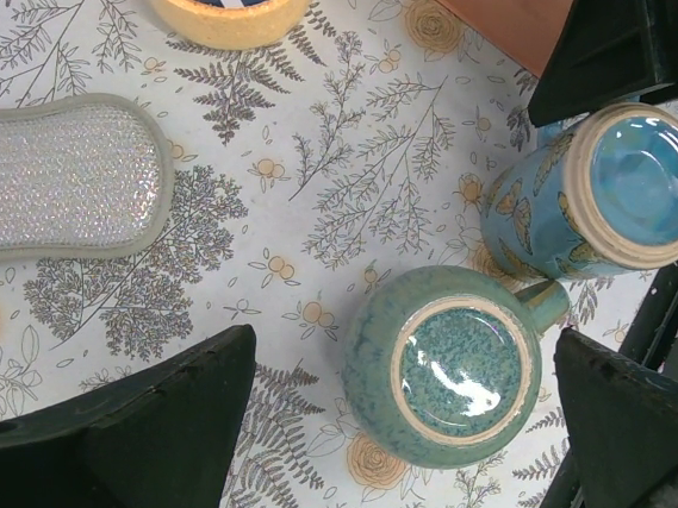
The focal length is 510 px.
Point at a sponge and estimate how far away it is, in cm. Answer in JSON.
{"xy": [20, 180], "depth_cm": 27.1}
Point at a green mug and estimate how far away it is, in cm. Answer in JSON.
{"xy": [451, 382], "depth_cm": 24.7}
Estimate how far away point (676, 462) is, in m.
0.080
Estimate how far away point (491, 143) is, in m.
0.354
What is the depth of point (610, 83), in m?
0.238
